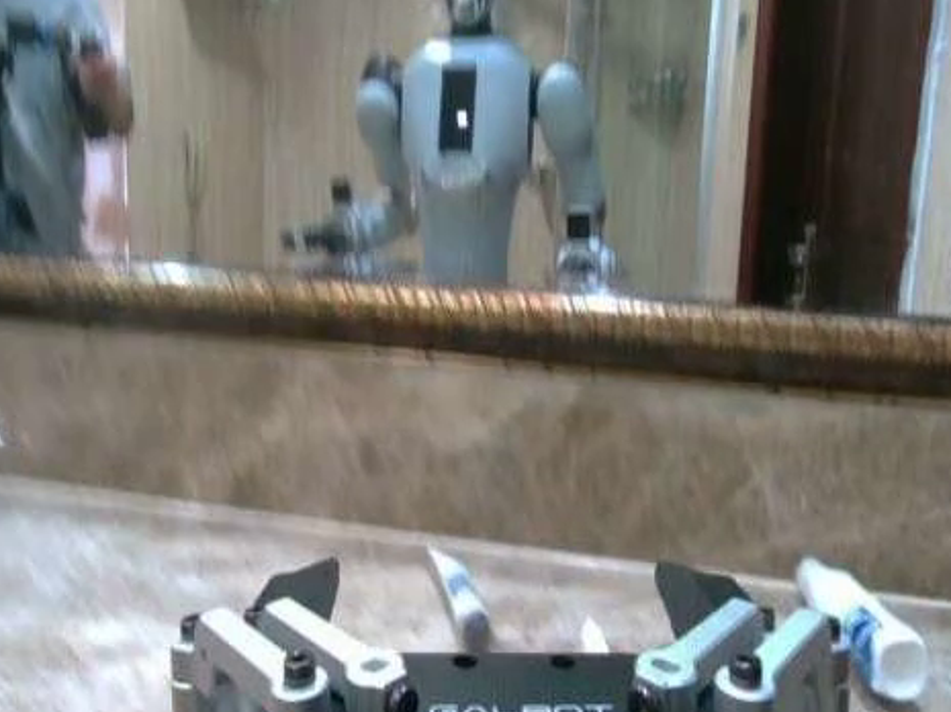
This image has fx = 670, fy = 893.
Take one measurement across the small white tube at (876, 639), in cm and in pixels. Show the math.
True size ≈ 13.1 cm
Edge pixels: (809, 558), (921, 693)
Size in the image = sqrt((921 - 809)^2 + (693 - 558)^2) = 175 px
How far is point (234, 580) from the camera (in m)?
0.546
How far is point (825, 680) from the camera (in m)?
0.160
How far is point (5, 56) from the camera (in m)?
1.497
